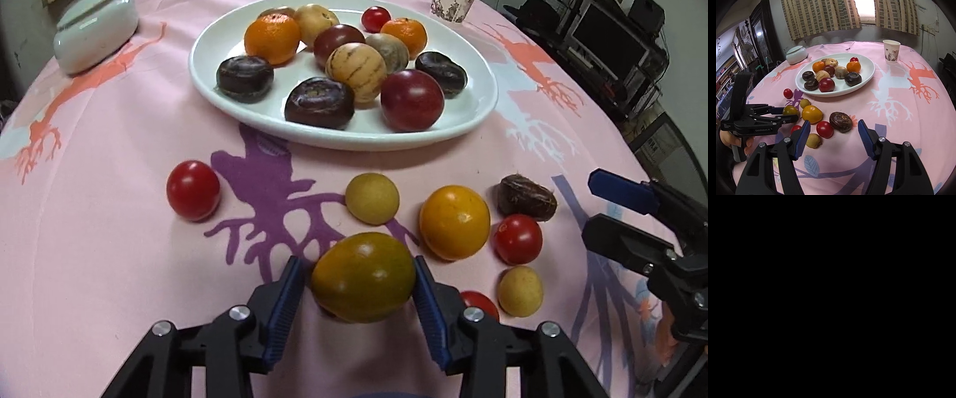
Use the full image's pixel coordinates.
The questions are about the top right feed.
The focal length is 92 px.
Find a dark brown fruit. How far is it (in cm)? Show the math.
Location: (841, 121)
Edge pixels: (830, 116), (852, 127)
Size in the image = √((852 - 830)² + (127 - 116)²) = 25 px
True size ≈ 4.4 cm
Distance from the camera = focal length × true size / size in the image = 92 × 4.4 / 25 = 16.2 cm
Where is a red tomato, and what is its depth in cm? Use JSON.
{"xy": [824, 129], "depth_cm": 15.1}
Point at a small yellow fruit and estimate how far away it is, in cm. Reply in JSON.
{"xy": [813, 140], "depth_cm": 14.3}
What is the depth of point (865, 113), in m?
0.181
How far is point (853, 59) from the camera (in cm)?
30.1
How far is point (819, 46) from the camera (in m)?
0.603
